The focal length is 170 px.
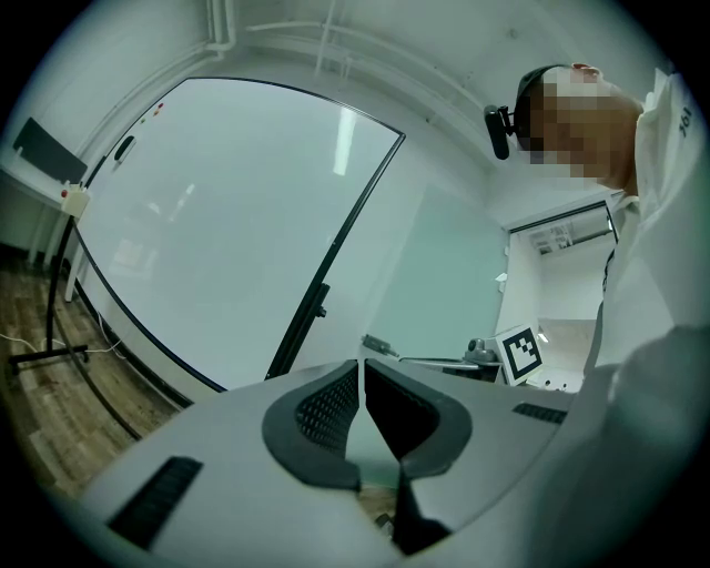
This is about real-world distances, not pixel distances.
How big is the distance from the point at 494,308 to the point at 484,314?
119 mm

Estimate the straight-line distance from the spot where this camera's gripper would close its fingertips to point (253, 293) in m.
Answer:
0.319

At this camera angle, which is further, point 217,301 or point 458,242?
point 458,242

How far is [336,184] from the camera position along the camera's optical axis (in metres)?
0.391

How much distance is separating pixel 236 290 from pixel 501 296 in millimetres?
1608

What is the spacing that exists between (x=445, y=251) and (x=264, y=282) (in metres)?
1.105

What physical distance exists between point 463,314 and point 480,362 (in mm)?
1012

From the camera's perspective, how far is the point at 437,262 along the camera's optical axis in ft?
3.440

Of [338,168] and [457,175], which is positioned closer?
[338,168]

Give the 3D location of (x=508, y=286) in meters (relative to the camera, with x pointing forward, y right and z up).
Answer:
(1.036, 1.183, -0.058)

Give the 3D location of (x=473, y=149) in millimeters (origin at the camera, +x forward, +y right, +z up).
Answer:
(1187, 1142, 1276)

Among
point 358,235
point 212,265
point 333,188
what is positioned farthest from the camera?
point 358,235

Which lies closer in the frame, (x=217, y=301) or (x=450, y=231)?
(x=217, y=301)

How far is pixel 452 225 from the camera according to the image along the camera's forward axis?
3.587ft

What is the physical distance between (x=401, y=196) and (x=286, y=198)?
37.62 inches

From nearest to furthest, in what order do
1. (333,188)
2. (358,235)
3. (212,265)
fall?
1. (212,265)
2. (333,188)
3. (358,235)

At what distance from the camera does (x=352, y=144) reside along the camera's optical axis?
41.5cm

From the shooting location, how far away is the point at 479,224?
1116mm

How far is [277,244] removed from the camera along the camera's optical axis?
348 millimetres

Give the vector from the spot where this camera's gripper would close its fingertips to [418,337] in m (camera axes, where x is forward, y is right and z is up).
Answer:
(0.870, 0.382, -0.313)

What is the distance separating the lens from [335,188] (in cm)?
39.0

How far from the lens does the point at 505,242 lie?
1.123 m

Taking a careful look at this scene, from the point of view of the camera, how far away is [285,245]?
0.352 meters

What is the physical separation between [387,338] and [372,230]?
2.233 feet

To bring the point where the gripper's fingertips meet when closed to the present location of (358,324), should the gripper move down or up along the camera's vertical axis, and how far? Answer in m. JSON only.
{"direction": "down", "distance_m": 0.213}

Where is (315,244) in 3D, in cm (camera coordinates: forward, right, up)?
(36.5, -9.1, 7.8)

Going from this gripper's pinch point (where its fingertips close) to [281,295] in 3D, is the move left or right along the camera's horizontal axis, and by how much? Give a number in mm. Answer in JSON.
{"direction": "left", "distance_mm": 169}
